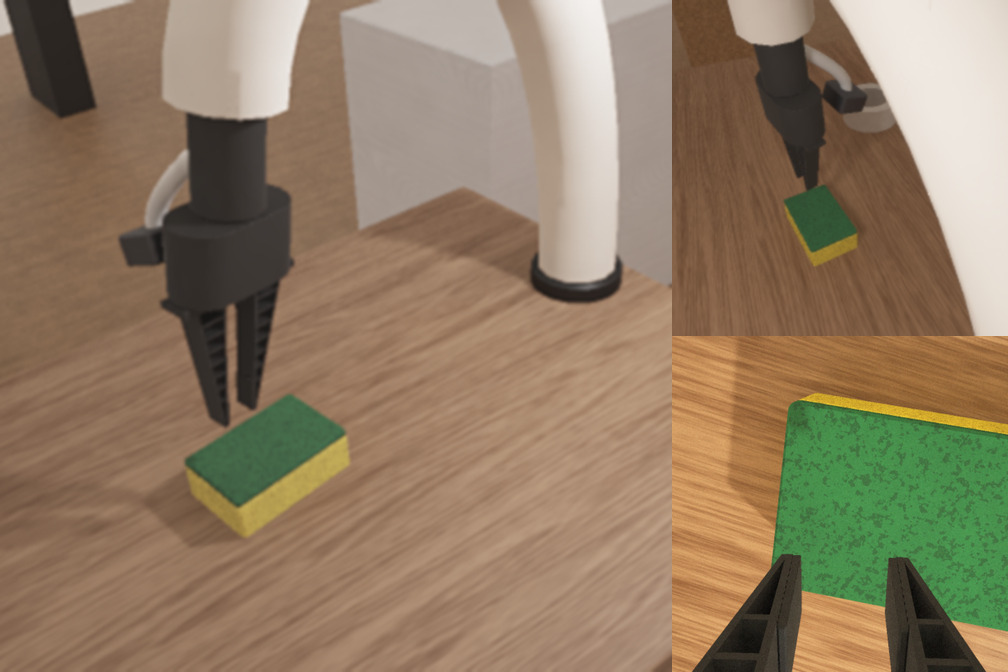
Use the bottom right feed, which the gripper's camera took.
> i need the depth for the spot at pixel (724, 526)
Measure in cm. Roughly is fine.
21
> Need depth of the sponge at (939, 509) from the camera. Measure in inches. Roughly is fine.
6
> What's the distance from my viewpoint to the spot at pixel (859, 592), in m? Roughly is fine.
0.17
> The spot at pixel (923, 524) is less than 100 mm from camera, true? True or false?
False.
